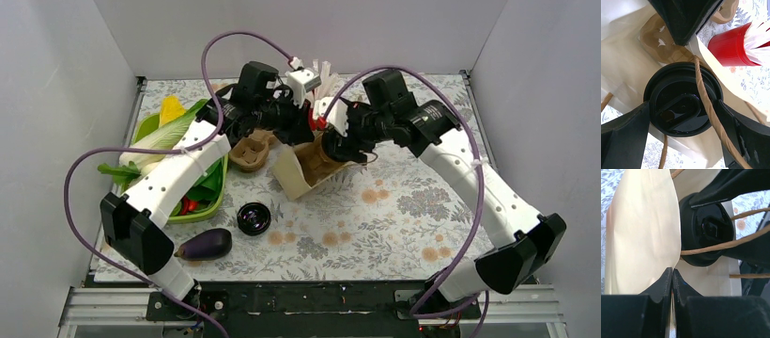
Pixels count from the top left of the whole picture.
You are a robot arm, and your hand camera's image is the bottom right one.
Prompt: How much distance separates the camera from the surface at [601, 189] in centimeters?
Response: 36.3 cm

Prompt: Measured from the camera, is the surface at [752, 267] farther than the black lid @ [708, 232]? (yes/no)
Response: yes

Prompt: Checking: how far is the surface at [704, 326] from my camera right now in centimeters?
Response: 2.9 cm

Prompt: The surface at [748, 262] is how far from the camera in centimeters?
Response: 15.8 cm

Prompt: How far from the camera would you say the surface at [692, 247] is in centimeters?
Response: 14.6 cm

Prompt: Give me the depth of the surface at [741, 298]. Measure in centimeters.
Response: 3.4 cm

